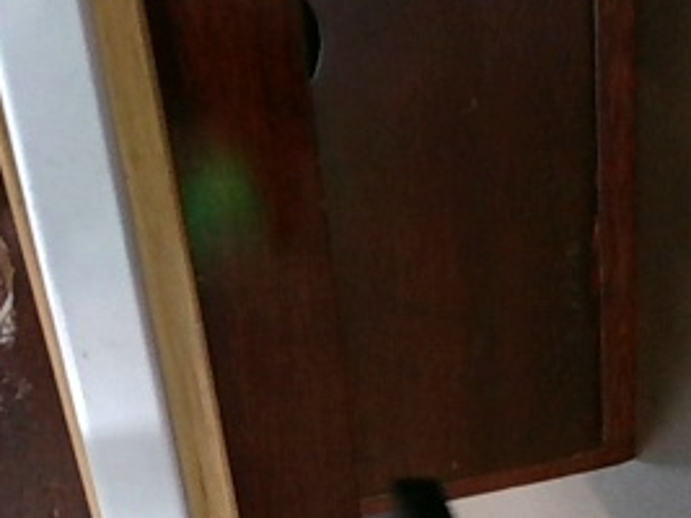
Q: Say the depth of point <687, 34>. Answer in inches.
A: 10.8 in from the camera.
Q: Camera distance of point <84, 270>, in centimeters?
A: It's about 14.6 cm away.
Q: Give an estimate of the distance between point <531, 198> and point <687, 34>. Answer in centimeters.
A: It's about 7.0 cm.
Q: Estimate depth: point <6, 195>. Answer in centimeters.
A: Close to 15.6 cm.
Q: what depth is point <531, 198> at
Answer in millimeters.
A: I'd say 320 mm.
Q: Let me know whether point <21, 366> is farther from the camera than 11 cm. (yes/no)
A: Yes
